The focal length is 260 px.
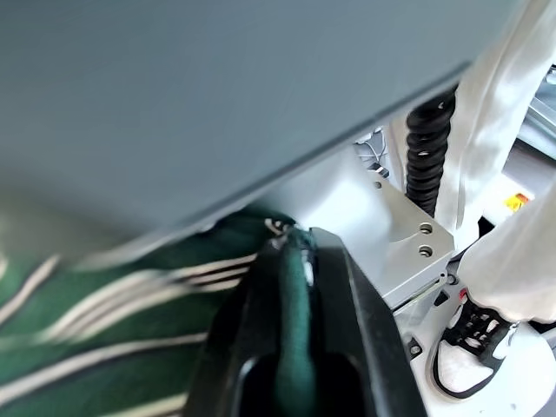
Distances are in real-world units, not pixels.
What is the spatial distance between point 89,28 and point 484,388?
67.8cm

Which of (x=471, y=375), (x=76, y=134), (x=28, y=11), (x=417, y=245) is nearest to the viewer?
(x=28, y=11)

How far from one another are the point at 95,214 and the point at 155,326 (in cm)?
4.3

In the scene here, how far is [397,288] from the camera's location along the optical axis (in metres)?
0.166

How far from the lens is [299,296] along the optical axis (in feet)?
0.202

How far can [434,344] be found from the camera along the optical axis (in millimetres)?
526

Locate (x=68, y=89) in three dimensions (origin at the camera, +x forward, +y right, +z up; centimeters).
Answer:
(6.1, -5.2, 3.1)

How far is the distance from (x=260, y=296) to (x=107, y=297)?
0.175 ft

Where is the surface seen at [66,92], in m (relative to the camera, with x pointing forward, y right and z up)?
(0.061, -0.052, 0.030)

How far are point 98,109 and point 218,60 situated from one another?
0.033 m

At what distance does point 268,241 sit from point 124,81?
5.5 centimetres

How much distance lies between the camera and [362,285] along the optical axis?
67 mm

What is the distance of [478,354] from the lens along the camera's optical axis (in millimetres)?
474

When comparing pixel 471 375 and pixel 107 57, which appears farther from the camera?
pixel 471 375

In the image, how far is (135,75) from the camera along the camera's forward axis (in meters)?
0.064

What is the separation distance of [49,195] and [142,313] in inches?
1.83

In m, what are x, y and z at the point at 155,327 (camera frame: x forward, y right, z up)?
(0.086, -0.044, -0.035)

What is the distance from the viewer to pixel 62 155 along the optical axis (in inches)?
2.69

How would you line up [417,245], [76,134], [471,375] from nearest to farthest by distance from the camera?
[76,134], [417,245], [471,375]

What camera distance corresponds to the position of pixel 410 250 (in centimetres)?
18.1

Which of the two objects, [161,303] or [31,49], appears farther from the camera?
[161,303]

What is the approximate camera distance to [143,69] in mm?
64

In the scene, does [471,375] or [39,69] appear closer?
[39,69]
